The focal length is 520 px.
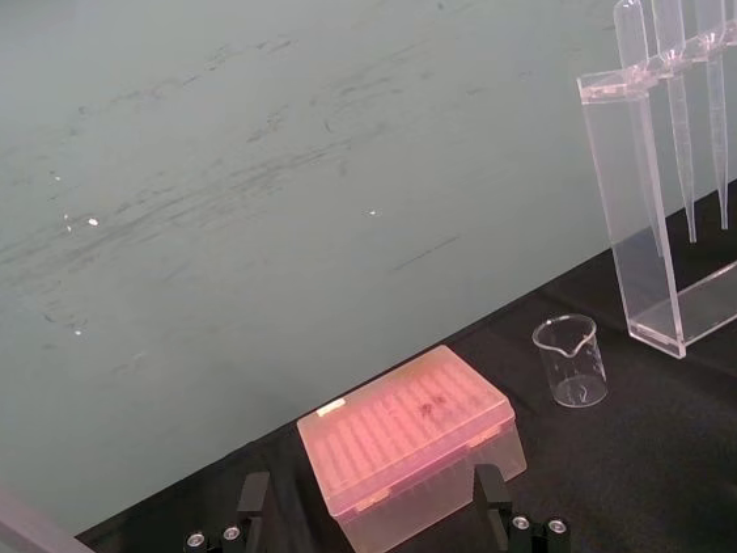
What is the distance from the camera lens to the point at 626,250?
324mm

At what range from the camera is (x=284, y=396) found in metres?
0.704

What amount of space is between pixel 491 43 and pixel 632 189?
0.433m

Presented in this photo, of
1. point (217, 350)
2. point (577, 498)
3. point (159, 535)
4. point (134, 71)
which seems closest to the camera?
point (577, 498)

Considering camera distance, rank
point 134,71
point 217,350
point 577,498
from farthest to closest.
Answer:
1. point 217,350
2. point 134,71
3. point 577,498

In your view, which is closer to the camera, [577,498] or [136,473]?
[577,498]

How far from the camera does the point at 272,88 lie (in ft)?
1.946

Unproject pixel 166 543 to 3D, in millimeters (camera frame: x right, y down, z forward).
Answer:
(-154, 204, 385)

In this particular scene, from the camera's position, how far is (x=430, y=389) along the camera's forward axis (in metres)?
0.322

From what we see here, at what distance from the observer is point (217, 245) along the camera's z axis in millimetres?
619

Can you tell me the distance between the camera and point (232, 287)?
63.9cm

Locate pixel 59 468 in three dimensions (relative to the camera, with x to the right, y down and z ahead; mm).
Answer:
(-390, 242, 634)

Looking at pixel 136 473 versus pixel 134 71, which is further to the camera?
pixel 136 473

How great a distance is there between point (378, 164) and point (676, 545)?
518 millimetres

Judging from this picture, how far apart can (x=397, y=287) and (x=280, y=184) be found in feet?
0.694

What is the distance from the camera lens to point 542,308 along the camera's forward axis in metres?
0.450

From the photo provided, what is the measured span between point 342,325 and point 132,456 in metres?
0.322

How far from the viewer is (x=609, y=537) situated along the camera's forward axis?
0.795ft

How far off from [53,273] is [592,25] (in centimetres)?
74.2

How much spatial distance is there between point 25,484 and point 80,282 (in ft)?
0.909

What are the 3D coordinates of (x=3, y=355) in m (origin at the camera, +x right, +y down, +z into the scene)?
(-0.417, 0.090, 0.574)

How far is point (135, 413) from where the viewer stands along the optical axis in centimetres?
64.4

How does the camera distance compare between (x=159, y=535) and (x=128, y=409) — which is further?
(x=128, y=409)
